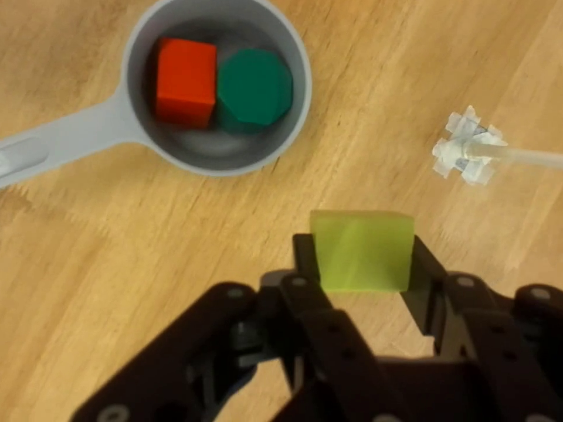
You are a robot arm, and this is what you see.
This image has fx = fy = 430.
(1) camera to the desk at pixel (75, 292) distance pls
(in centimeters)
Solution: It's about 26cm away.
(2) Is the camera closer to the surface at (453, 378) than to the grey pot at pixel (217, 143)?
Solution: yes
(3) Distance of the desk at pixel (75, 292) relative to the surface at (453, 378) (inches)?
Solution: Close to 9in.
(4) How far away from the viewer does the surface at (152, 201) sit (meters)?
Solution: Close to 0.26m.
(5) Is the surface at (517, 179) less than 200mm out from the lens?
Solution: no
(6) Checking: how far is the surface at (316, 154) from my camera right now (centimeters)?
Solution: Roughly 27cm.
